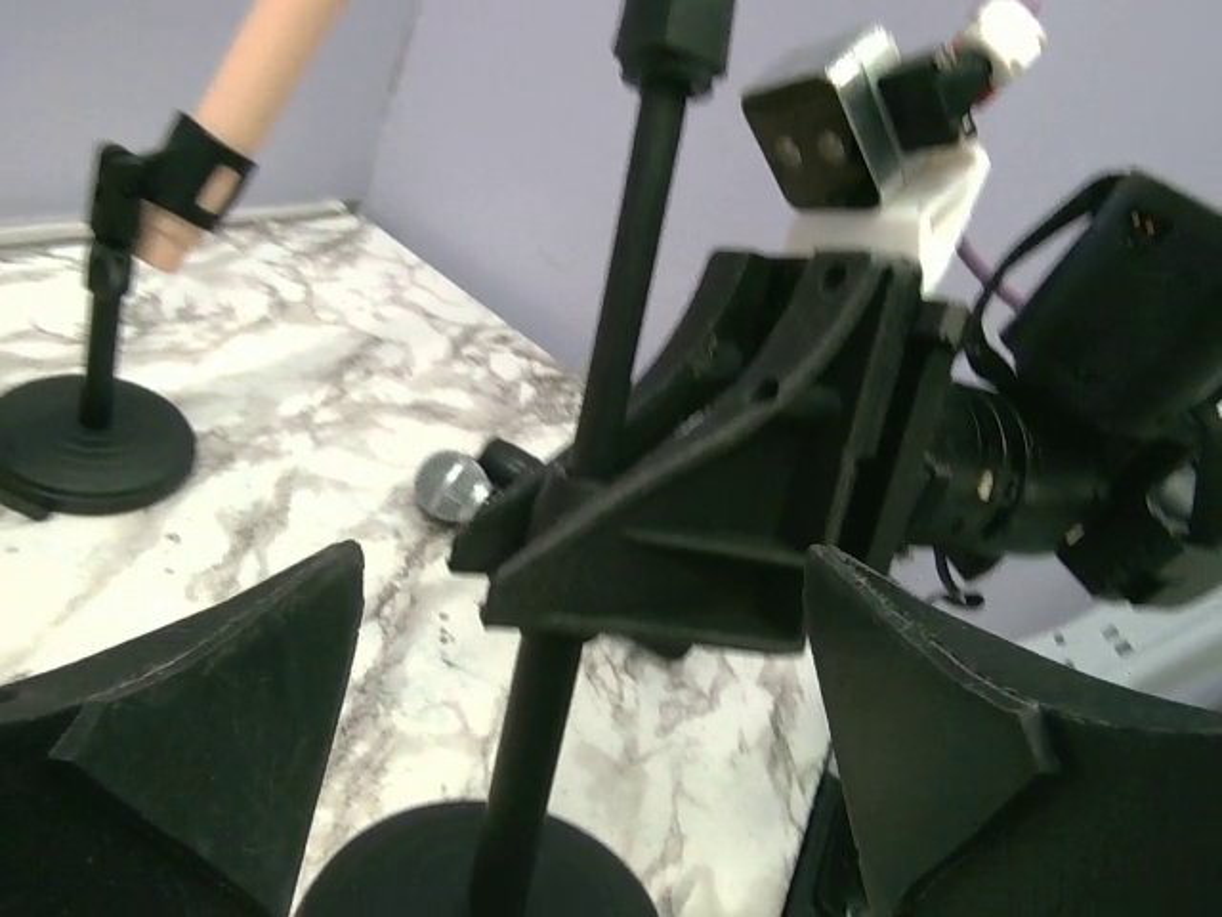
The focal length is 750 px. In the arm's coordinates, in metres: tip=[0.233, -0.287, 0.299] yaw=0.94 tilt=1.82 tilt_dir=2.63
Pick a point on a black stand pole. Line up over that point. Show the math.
Black stand pole: pixel (510, 860)
Going straight down, the gripper lands at: (392, 873)
Gap right in the image ≈ 0.024 m
Gap up in the image ≈ -0.007 m
Image right, in the arm's axes = (cos(yaw), sin(yaw)) = (cos(0.94), sin(0.94)) = (0.590, 0.808)
Image up, in the arm's axes = (-sin(yaw), cos(yaw)) = (-0.808, 0.590)
Move = gap right × image right + gap up × image up = 0.024 × (0.590, 0.808) + (-0.007) × (-0.808, 0.590) = (0.020, 0.015) m
Target = tip + move = (0.233, -0.287) + (0.020, 0.015) = (0.253, -0.272) m
Distance to move = √(0.020² + 0.015²) = 0.025 m
Lined up already (within 0.02 m)? 0.025 ≥ 0.02, so no
